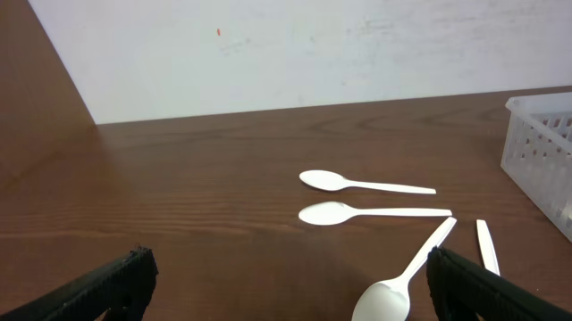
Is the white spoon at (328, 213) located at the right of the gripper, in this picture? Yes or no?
yes
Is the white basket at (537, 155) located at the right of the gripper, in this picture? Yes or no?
yes
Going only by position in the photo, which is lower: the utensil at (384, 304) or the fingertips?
The utensil at (384, 304) is lower in the photo.
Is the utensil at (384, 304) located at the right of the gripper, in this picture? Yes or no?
yes
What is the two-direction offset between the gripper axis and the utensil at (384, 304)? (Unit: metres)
The gripper should go 0.081 metres right and 0.141 metres down.
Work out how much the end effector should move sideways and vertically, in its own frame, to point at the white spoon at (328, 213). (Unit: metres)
Shift 0.048 metres right and 0.134 metres down.
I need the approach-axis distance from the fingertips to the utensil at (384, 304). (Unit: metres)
Roughly 0.093 metres ahead of the tips.
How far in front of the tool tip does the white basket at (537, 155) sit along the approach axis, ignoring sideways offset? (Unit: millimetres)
199 millimetres forward.
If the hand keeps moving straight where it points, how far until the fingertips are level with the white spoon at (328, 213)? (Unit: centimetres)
20.9 centimetres forward.
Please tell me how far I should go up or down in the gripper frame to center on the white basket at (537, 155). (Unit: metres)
It's 0.053 metres down.
